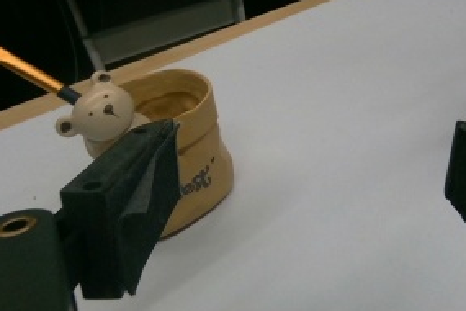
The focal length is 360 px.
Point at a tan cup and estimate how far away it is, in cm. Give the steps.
Location: (170, 94)
Edges: (162, 70), (202, 217)
Size in the image = sqrt((202 - 162)^2 + (217 - 70)^2) = 152 px
Actual size: about 9.8 cm
Depth = focal length * actual size / size in the image = 360 * 9.8 / 152 = 23.2 cm
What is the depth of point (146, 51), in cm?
172.2
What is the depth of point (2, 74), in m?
1.337
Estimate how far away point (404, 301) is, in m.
0.170
